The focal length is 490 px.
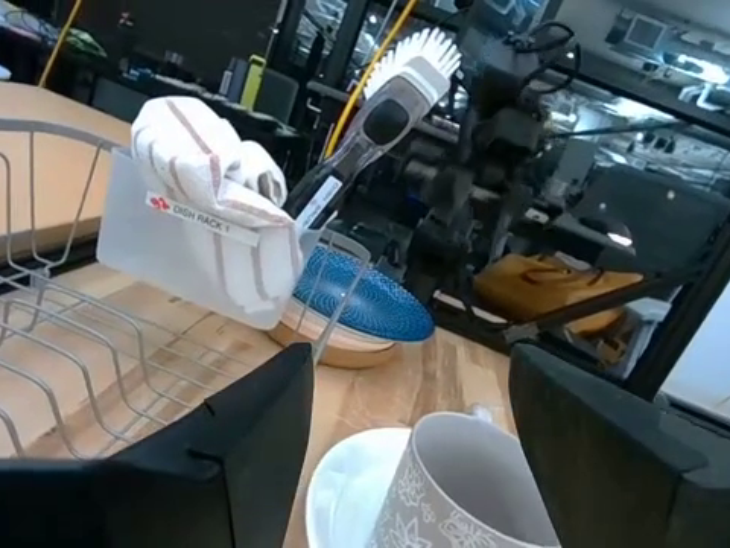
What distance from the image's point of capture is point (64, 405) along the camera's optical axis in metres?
0.330

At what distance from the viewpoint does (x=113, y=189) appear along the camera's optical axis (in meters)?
0.435

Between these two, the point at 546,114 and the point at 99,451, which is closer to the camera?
the point at 99,451

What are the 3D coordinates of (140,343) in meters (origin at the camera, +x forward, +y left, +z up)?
(0.426, 0.197, -0.061)

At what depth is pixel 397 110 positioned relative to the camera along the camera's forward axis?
37.8 centimetres

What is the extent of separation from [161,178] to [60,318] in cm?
15.5

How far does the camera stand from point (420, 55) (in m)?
0.375

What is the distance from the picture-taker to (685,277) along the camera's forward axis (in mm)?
743

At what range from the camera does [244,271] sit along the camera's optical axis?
43.9cm

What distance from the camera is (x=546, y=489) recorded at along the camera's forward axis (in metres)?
0.086

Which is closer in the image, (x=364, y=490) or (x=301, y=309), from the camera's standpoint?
(x=364, y=490)

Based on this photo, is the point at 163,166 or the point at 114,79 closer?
the point at 163,166

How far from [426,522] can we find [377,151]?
267mm

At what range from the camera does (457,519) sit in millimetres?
231

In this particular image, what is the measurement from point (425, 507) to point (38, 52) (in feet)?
8.706

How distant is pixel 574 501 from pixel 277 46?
2.584 meters

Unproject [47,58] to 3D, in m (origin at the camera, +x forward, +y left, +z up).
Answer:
(2.159, 1.420, 0.963)

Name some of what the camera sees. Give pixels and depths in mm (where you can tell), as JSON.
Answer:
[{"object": "tan wood-coloured plate", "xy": [355, 343], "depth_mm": 523}, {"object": "mug", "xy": [457, 487]}]
